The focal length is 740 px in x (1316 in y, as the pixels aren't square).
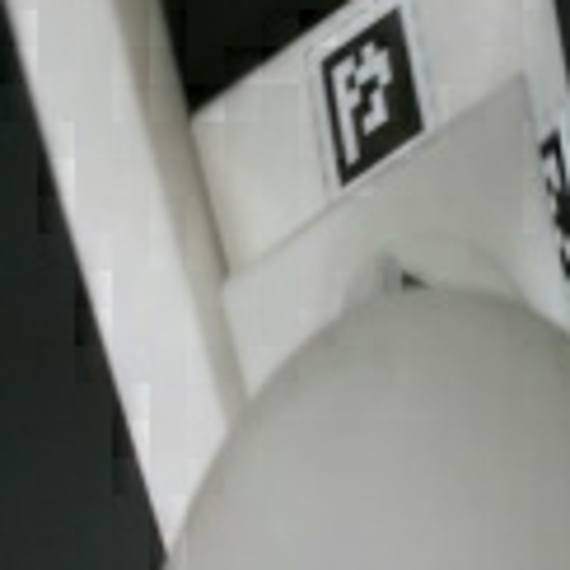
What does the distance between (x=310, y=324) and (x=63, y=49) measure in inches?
2.61

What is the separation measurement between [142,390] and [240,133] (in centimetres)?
4.1

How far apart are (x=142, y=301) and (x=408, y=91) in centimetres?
6.5

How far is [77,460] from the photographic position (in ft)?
0.687

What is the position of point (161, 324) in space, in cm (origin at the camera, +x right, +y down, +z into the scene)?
(-2.7, 0.5, 16.9)

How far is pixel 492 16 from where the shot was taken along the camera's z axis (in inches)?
6.46

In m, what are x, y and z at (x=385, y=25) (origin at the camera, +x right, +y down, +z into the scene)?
(0.023, -0.034, 0.170)

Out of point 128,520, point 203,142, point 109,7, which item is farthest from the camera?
point 128,520

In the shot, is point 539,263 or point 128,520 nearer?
point 539,263

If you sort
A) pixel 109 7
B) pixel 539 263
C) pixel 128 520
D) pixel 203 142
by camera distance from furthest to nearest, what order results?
pixel 128 520, pixel 203 142, pixel 109 7, pixel 539 263

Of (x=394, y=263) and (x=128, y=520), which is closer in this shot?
(x=394, y=263)

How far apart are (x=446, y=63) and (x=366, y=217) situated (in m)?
0.050

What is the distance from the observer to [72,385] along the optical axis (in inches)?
8.12

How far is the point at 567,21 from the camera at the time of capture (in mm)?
174

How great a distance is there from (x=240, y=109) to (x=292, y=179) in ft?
0.053

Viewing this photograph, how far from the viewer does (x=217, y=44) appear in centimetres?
18.7

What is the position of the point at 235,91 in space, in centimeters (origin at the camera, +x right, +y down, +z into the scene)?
(-1.2, -2.7, 18.4)

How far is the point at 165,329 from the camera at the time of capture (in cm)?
16.9

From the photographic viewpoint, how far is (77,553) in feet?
0.702

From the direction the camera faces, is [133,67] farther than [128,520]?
No

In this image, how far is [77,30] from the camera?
6.30 inches

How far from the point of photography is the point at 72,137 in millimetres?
163
